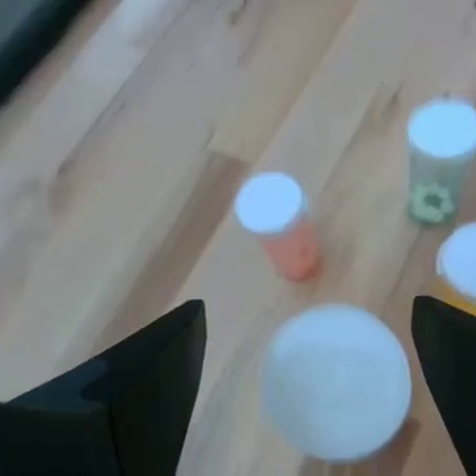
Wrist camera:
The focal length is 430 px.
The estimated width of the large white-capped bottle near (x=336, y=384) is 5 centimeters.
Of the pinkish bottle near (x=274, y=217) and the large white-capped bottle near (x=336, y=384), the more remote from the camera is the pinkish bottle.
